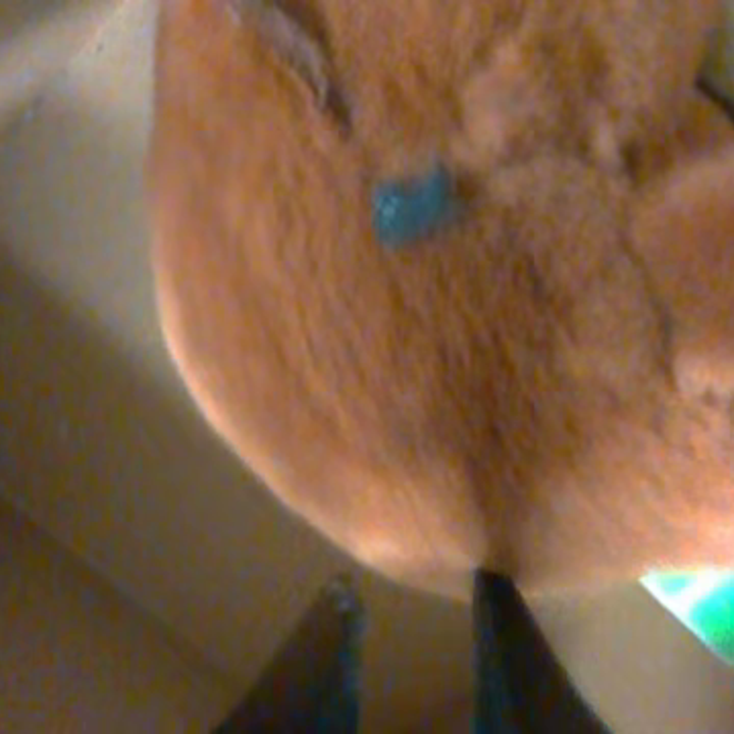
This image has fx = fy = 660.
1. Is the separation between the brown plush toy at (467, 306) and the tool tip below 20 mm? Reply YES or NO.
NO
